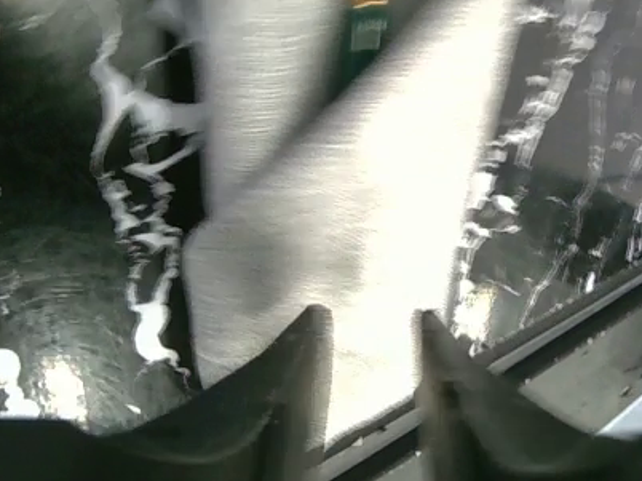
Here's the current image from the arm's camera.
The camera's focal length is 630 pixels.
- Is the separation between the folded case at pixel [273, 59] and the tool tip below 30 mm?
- Nope.
